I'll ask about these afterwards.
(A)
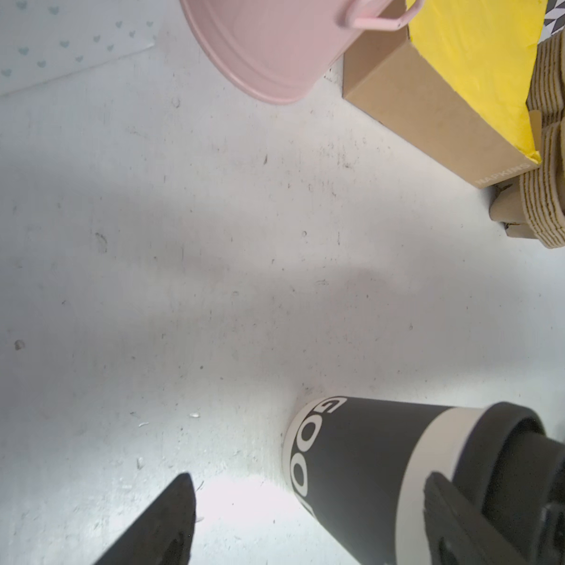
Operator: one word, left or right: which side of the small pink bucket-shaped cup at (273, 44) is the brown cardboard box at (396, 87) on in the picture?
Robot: right
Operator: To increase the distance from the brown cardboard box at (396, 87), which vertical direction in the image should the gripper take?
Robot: down
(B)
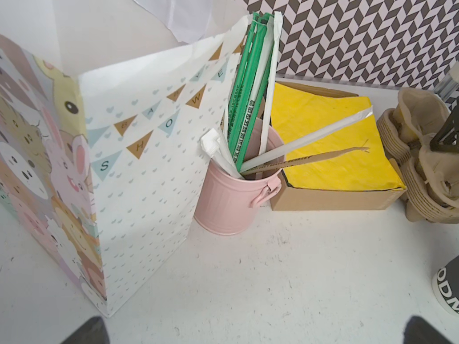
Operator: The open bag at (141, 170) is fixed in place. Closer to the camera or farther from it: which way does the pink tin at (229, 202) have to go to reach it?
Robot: closer
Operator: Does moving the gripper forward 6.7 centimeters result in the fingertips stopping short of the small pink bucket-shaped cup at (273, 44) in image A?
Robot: Yes.
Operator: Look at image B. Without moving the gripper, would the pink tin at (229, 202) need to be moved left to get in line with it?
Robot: No.
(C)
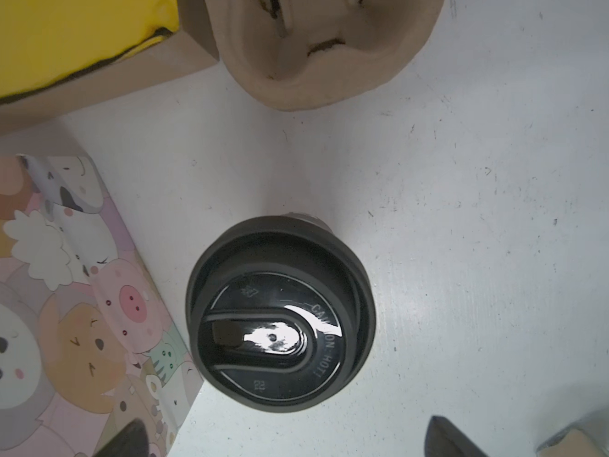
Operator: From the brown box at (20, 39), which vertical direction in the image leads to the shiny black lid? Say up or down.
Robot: down
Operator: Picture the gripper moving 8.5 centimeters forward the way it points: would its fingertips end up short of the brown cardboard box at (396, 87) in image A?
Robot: Yes.
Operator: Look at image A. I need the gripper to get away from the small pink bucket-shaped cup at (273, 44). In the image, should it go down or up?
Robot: down
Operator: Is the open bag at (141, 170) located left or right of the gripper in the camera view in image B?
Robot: left
